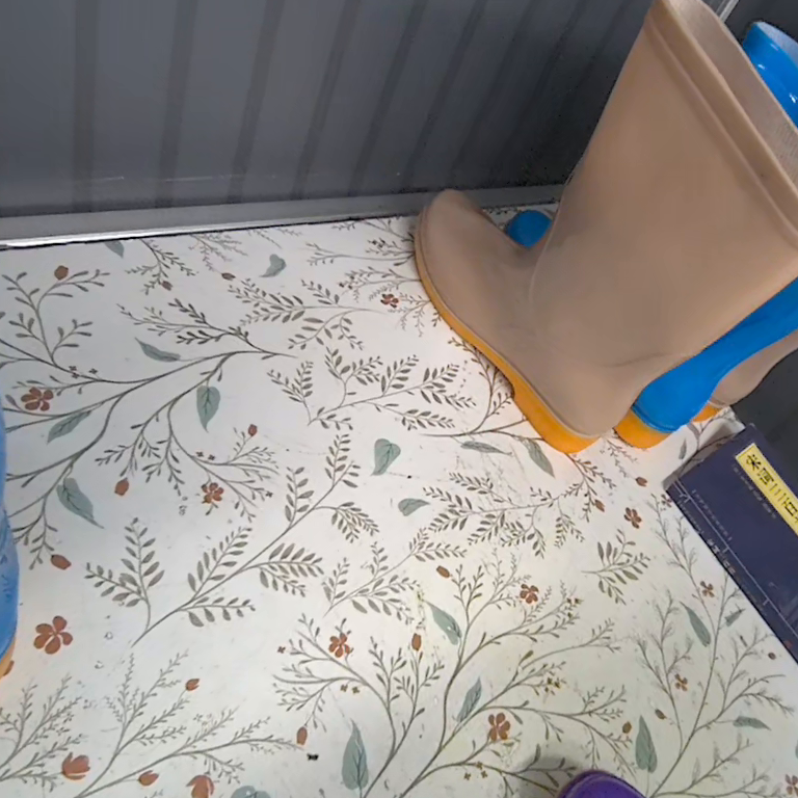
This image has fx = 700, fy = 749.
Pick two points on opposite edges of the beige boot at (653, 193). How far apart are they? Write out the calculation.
Real size: about 26.5 cm
Opposite edges: (470, 343), (772, 97)
Size in pixels = sqrt((772 - 470)^2 + (343 - 97)^2) = 390 px
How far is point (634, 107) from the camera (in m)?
0.422
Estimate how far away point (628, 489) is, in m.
0.577
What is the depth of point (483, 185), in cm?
74.4
